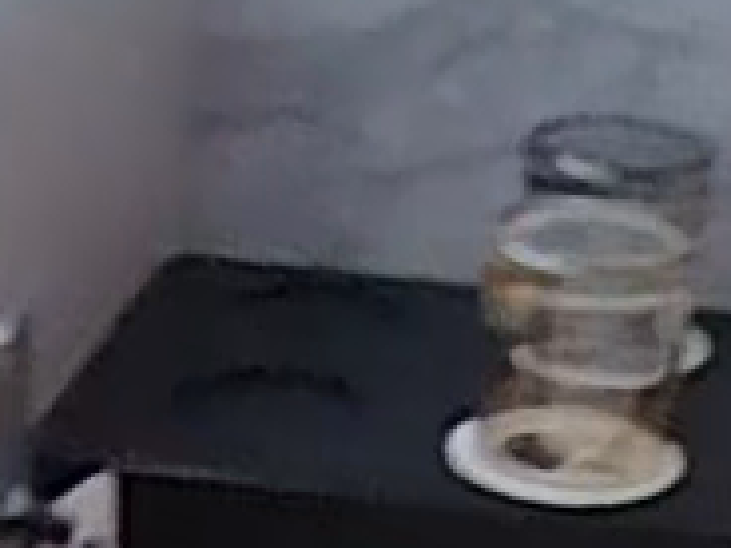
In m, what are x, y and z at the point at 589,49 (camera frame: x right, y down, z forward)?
(0.104, -0.104, 1.066)

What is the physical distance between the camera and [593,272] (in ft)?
2.597

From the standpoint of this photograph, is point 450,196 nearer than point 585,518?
No

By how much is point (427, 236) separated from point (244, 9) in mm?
161

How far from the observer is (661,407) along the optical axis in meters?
0.918

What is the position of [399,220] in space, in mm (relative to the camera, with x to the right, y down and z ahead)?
(16, -25, 1056)

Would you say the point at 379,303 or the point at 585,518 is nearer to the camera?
the point at 585,518

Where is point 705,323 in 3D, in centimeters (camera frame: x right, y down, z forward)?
(14.8, 2.2, 99.8)

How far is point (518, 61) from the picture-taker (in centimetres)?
107.5

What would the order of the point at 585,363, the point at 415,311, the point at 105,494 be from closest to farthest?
the point at 105,494
the point at 585,363
the point at 415,311

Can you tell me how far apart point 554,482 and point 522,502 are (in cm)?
2.8

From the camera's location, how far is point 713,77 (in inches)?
41.78

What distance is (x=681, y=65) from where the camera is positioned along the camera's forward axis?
3.480 ft

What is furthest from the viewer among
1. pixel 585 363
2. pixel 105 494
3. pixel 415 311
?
pixel 415 311

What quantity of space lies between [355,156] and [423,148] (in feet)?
0.146

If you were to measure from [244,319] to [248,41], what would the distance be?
6.08 inches

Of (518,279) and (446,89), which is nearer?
(518,279)

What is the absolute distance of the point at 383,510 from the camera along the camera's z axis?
0.819m

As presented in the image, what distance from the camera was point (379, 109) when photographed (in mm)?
1099

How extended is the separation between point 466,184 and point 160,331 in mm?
186

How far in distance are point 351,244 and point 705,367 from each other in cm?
18.5

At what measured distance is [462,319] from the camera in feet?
3.347

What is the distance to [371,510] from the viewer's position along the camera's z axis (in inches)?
32.27
